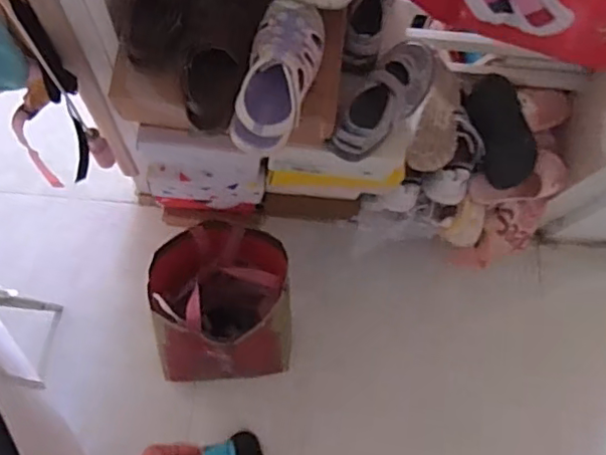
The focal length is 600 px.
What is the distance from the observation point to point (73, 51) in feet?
2.576

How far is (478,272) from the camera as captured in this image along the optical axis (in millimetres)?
1502

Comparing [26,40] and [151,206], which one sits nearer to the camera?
[26,40]

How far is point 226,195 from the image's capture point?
1103mm

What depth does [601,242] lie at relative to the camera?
1.528 m

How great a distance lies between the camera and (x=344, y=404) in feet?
4.732

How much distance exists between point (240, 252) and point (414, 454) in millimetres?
675

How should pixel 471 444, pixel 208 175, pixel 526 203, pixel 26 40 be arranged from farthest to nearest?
pixel 471 444 → pixel 526 203 → pixel 208 175 → pixel 26 40

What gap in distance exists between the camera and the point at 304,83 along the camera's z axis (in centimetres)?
72.4

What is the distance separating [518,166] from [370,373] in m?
0.599

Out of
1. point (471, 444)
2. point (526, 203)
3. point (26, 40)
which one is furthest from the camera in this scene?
point (471, 444)

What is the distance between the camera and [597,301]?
1.514 m

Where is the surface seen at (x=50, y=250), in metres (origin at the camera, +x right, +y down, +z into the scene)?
(-0.608, 0.056, 1.406)

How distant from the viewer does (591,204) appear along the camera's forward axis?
4.373ft

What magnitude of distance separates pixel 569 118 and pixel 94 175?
1045 mm

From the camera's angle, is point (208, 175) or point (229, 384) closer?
point (208, 175)

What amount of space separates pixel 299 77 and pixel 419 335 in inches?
36.47

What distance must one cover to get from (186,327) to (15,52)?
1.708ft

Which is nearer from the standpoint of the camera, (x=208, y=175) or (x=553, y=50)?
(x=553, y=50)

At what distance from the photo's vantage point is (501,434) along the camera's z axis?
4.708 ft

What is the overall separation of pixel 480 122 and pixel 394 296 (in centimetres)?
48.4

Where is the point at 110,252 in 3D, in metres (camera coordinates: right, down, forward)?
(-0.463, 0.060, 1.408)

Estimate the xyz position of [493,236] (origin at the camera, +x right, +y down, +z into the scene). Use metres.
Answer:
(0.398, 0.016, 1.285)
